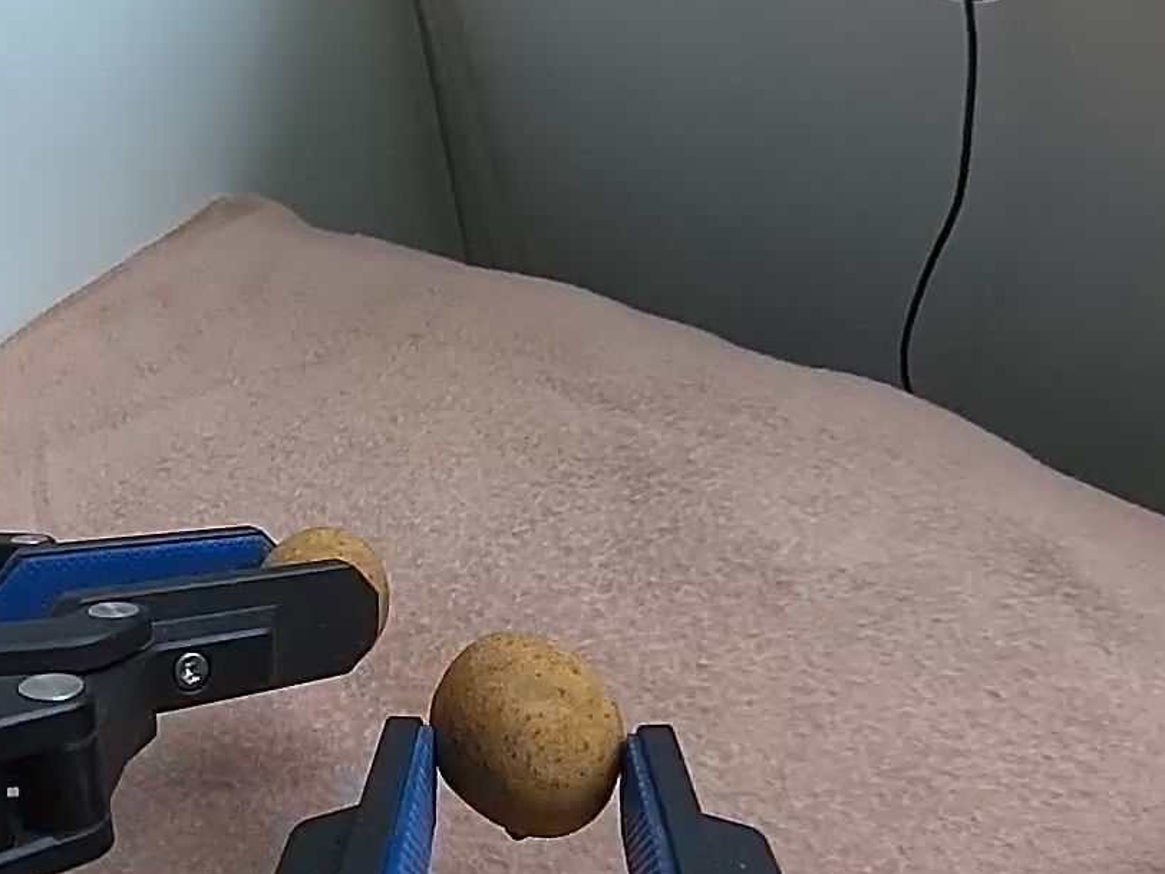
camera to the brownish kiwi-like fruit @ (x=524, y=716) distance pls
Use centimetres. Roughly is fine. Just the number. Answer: 11
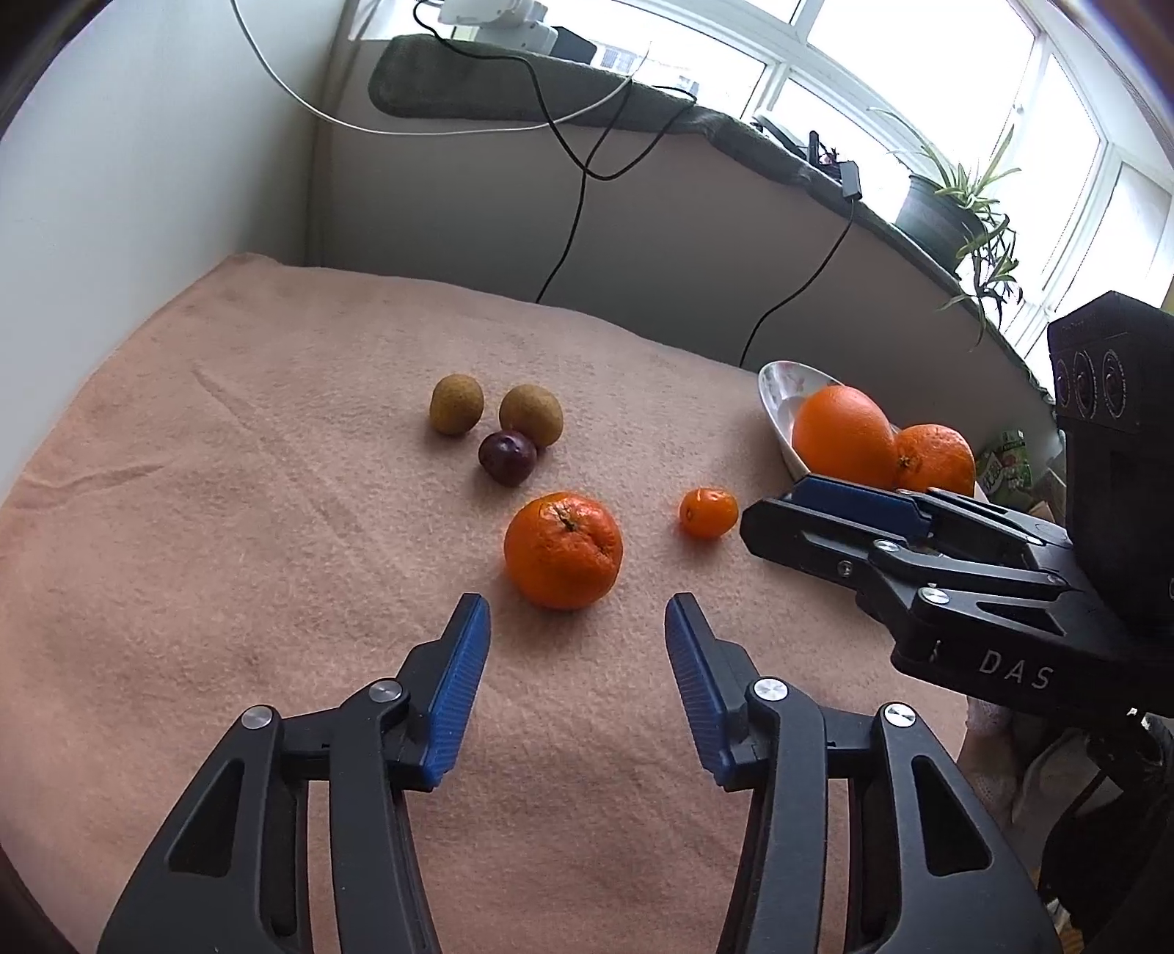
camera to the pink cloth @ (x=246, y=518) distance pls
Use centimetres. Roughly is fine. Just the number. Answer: 13
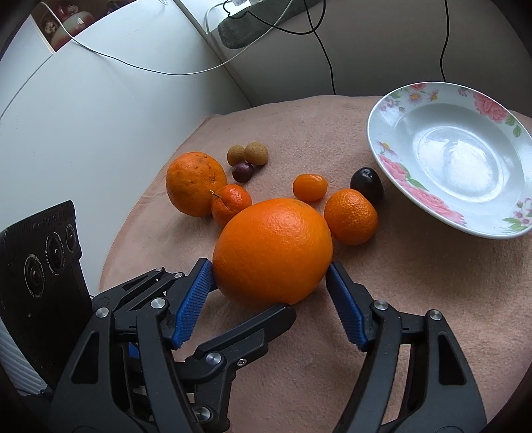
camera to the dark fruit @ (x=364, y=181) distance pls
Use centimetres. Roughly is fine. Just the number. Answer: 13
